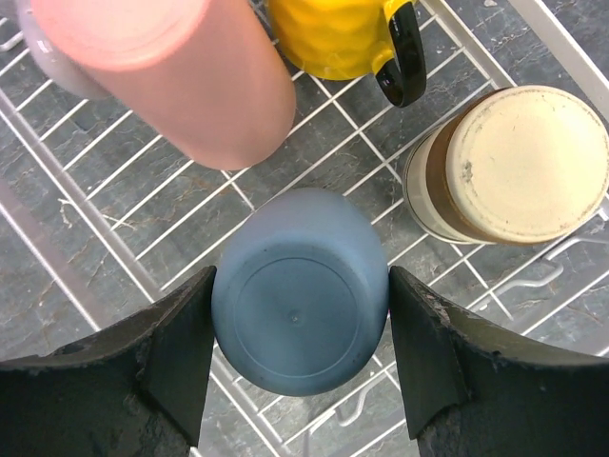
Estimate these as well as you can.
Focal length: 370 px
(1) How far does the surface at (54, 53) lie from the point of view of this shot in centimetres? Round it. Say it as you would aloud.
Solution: eighteen centimetres
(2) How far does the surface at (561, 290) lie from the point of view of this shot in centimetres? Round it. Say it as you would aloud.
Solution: twenty-seven centimetres
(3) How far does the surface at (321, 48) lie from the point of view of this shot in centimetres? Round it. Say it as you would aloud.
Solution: nineteen centimetres
